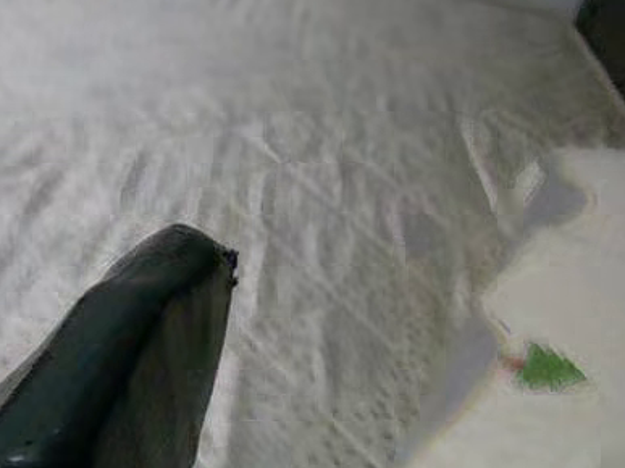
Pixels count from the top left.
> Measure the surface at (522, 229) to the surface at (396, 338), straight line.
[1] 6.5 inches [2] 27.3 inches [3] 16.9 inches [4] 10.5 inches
1
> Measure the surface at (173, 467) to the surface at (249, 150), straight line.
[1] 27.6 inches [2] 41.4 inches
1
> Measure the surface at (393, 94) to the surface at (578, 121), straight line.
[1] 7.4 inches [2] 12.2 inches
2
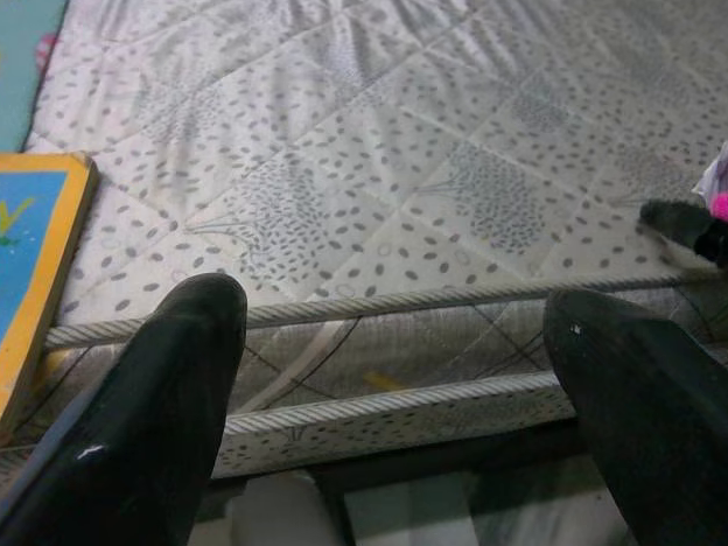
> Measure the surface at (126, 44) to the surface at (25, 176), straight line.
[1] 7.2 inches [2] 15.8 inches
1
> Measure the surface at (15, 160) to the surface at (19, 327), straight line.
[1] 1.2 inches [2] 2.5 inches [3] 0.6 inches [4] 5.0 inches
4
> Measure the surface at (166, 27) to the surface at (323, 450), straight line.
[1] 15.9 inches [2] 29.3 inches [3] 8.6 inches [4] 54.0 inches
1
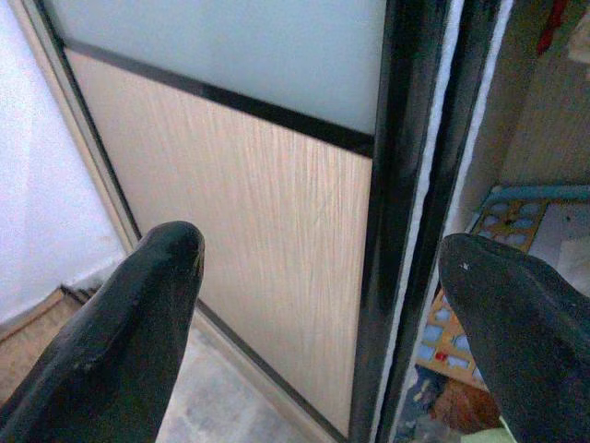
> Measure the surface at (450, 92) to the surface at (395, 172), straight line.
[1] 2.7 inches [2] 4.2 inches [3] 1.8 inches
1
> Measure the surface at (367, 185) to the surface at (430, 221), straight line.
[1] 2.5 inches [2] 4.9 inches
1
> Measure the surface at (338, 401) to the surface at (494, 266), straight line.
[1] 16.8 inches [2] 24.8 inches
2
